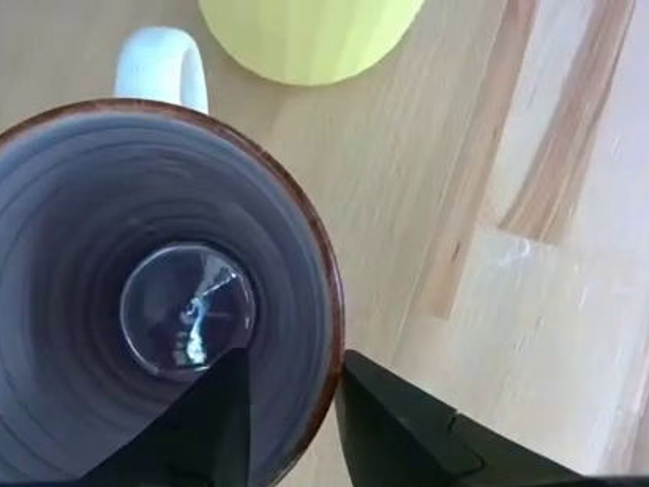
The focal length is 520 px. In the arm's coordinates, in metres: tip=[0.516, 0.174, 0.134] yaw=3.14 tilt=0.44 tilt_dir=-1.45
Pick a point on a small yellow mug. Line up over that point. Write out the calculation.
Small yellow mug: at (305, 41)
Where the gripper would land: (294, 344)
Error right in the picture ≈ 0.003 m
Error up in the picture ≈ 0.104 m
Picture right, in the arm's axes = (cos(yaw), sin(yaw)) = (cos(3.14), sin(3.14)) = (-1.000, 0.002)
Picture up, in the arm's axes = (-sin(yaw), cos(yaw)) = (-0.002, -1.000)
Move = error right × picture right + error up × picture up = 0.003 × (-1.000, 0.002) + 0.104 × (-0.002, -1.000) = (-0.003, -0.104) m
Goal = tip + move = (0.516, 0.174) + (-0.003, -0.104) = (0.513, 0.070) m
Length of the move = √((-0.003)² + (-0.104)²) = 0.104 m
Lined up before moving (within 0.02 m)? 0.104 ≥ 0.02, so no
